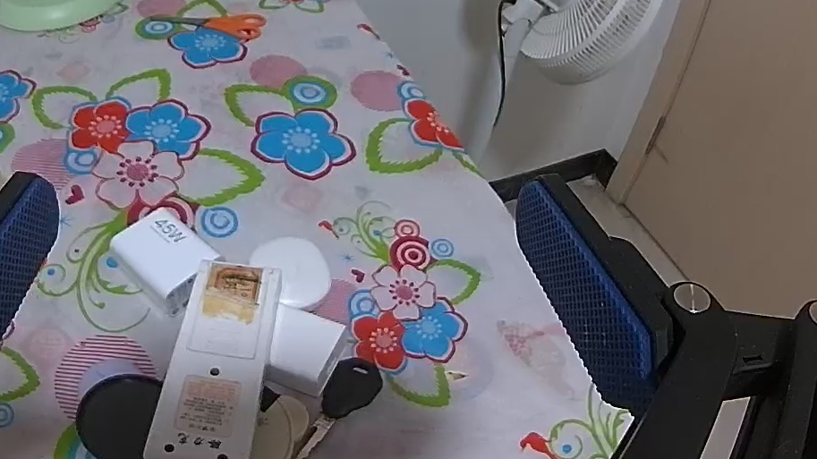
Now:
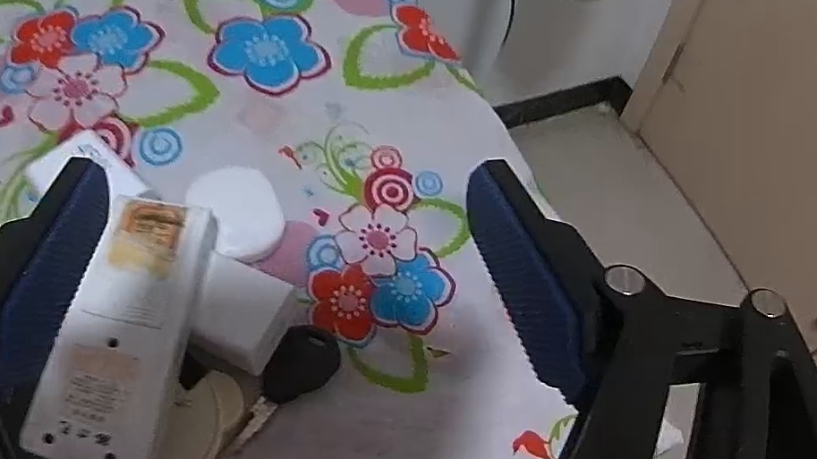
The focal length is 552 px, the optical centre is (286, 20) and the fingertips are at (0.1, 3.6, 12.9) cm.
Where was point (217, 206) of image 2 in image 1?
[282, 267]
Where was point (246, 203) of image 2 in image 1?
[298, 266]
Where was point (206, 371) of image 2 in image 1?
[277, 396]
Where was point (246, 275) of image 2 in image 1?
[308, 320]
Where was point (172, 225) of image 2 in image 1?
[251, 281]
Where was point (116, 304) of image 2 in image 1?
[214, 342]
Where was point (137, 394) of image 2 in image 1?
[240, 409]
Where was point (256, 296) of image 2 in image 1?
[317, 336]
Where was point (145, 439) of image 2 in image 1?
[247, 444]
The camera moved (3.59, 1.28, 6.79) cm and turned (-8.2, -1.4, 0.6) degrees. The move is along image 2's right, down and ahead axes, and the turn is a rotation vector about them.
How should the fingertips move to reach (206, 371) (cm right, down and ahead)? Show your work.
Match in image 1: (277, 396)
Lens distortion: too large to triangulate
Depth by eye ≈ 19.0 cm
Right of the camera ≈ -3.3 cm
Down from the camera ≈ 14.3 cm
Offset = (right, down, depth) − fingertips = (-3.3, 14.3, 19.0) − (0.1, 3.6, 12.9) = (-3.4, 10.7, 6.1) cm
Is that point where the fingertips would close? no
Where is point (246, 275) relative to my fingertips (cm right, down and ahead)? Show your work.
Match in image 1: (308, 320)
Lens distortion: too large to triangulate
Depth by eye ≈ 21.1 cm
Right of the camera ≈ -1.6 cm
Down from the camera ≈ 10.6 cm
Offset = (right, down, depth) − fingertips = (-1.6, 10.6, 21.1) − (0.1, 3.6, 12.9) = (-1.7, 7.0, 8.2) cm
Is that point where the fingertips would close? no
